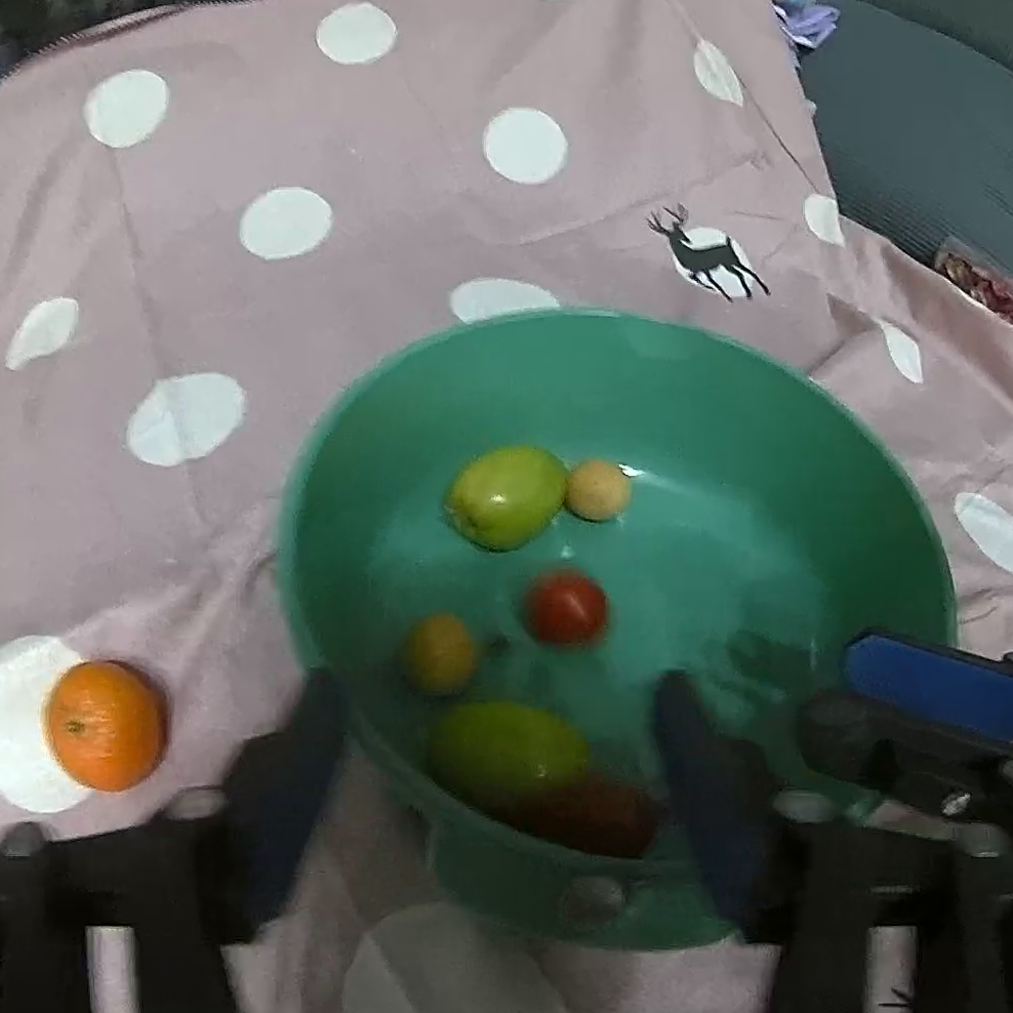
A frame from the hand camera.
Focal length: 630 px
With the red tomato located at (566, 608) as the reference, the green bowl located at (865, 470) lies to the right in the picture.
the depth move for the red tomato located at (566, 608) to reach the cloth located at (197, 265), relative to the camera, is farther
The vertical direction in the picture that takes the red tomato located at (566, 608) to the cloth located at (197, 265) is up.
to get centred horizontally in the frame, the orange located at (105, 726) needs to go right.
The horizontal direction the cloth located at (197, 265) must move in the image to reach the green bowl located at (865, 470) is right.
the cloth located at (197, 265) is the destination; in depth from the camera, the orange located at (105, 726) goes farther
